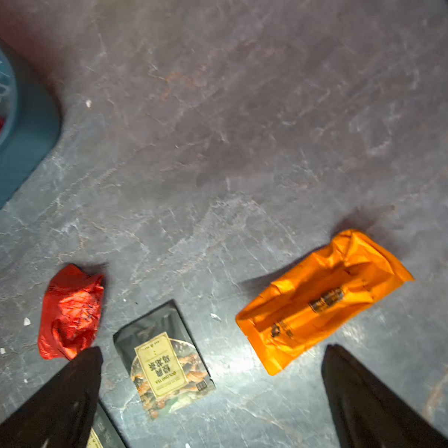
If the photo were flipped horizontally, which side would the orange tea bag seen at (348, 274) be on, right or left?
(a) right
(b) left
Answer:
(b)
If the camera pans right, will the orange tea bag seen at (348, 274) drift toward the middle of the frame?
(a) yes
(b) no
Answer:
(a)
